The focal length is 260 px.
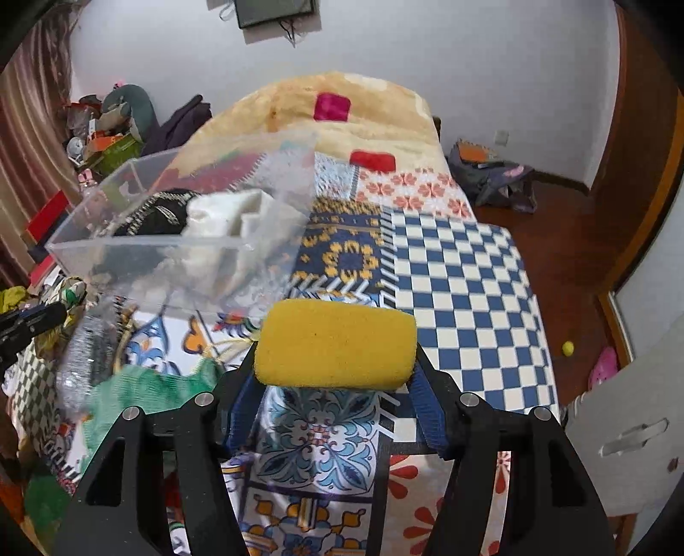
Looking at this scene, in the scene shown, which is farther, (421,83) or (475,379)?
(421,83)

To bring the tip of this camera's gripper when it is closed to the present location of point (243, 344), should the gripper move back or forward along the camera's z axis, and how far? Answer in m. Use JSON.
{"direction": "forward", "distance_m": 0.031}

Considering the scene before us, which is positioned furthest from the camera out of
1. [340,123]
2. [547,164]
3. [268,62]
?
[547,164]

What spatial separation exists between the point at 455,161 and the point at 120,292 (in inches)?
54.46

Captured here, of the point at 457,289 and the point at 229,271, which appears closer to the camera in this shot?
the point at 229,271

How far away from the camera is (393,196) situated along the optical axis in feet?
1.149

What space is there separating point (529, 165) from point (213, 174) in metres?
1.849

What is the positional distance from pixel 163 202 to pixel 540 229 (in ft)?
4.808

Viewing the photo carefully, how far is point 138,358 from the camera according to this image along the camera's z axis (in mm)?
152

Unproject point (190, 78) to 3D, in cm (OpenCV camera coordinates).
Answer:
(-85.0, -121.5, 103.2)

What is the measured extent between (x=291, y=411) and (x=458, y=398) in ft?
0.302

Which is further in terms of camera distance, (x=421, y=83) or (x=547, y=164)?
(x=547, y=164)

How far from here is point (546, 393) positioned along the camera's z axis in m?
0.125

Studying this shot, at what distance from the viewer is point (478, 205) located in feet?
3.728

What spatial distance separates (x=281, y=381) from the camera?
0.092 meters

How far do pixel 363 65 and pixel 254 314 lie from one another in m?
1.424

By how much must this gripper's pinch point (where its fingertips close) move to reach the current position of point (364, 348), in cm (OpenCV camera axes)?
(1.0, -1.3, -3.4)

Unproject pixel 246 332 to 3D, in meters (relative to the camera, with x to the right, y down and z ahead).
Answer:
(-0.058, 0.032, 0.166)

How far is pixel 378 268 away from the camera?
0.198 meters

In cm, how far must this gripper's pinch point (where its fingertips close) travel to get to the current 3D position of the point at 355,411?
3.6

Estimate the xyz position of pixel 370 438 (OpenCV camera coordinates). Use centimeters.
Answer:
(1.9, 8.3, 12.4)

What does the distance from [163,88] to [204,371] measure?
186.8 centimetres

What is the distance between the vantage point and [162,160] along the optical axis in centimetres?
23.5

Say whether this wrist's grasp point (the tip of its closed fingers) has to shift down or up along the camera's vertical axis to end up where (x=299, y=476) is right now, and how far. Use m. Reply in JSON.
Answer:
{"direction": "down", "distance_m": 0.063}

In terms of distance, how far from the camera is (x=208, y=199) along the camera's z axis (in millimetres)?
195

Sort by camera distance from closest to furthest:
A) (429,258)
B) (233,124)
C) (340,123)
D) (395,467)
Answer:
1. (395,467)
2. (429,258)
3. (340,123)
4. (233,124)

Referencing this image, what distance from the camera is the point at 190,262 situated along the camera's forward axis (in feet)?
0.428
